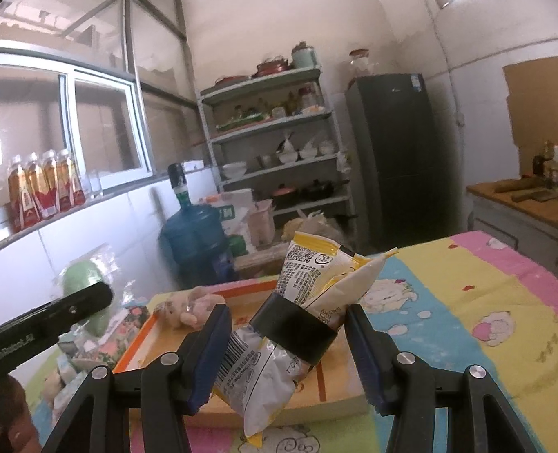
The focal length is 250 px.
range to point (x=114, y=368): 23.4 cm
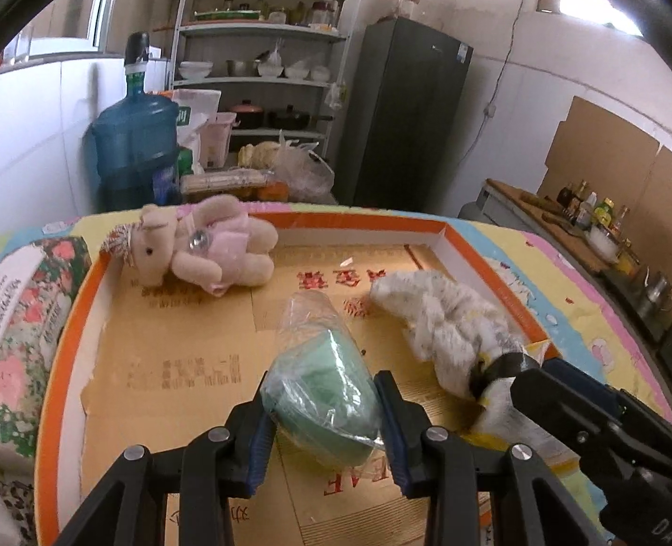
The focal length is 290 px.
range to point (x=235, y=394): 13.0 cm
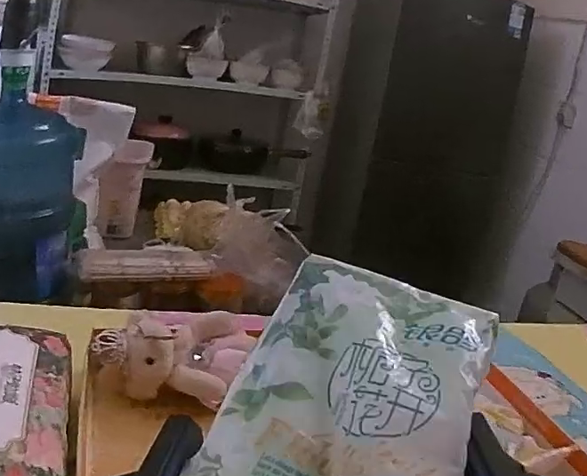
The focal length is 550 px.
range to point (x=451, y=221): 207.7 cm
